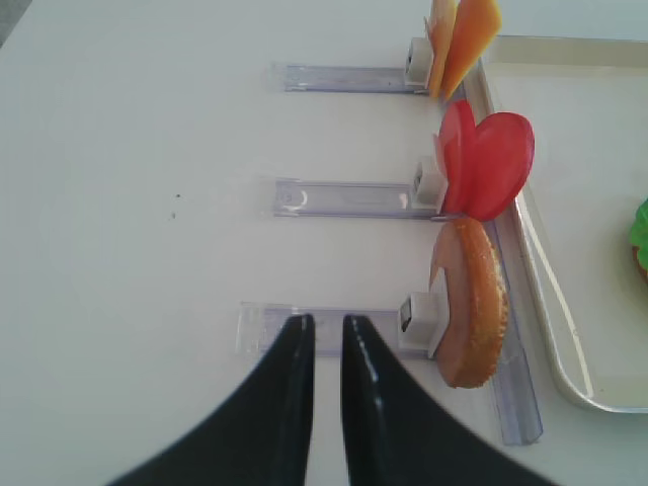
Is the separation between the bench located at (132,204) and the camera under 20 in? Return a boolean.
true
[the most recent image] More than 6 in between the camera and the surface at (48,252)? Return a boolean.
true
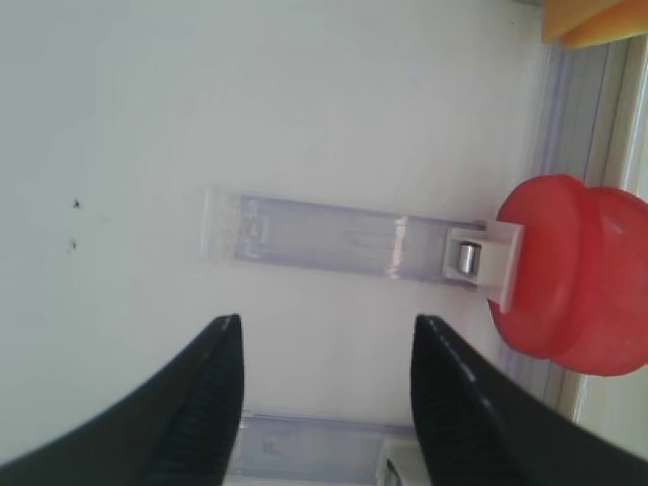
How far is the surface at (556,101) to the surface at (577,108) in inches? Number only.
0.5
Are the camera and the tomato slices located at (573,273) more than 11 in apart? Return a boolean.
false
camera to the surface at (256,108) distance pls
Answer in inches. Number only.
9.7
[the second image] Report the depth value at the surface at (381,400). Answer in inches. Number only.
10.5
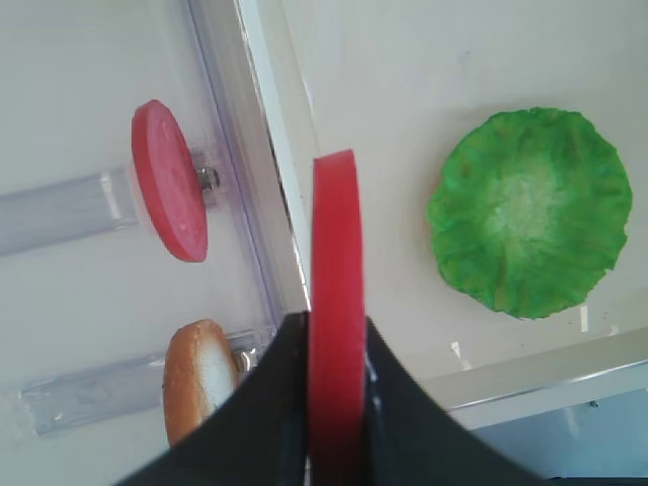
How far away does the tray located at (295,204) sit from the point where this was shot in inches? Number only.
11.3
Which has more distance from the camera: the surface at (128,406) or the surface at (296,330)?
surface at (128,406)
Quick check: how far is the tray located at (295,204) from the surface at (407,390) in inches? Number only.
8.3
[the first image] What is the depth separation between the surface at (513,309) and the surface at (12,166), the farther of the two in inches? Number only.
2.5
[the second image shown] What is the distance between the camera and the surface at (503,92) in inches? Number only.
10.1
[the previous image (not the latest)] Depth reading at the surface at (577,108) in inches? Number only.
10.3
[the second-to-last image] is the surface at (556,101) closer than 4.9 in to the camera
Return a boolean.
false
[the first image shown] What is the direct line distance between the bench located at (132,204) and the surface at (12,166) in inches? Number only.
4.3
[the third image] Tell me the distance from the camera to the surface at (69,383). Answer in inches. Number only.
12.1
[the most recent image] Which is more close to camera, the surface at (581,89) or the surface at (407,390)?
surface at (407,390)
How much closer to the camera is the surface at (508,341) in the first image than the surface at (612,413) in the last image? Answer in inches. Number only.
9.8
